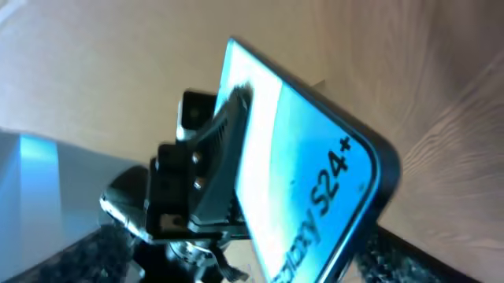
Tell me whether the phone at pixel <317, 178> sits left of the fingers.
No
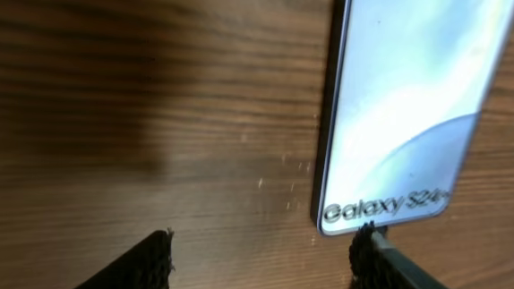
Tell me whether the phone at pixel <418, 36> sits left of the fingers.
No
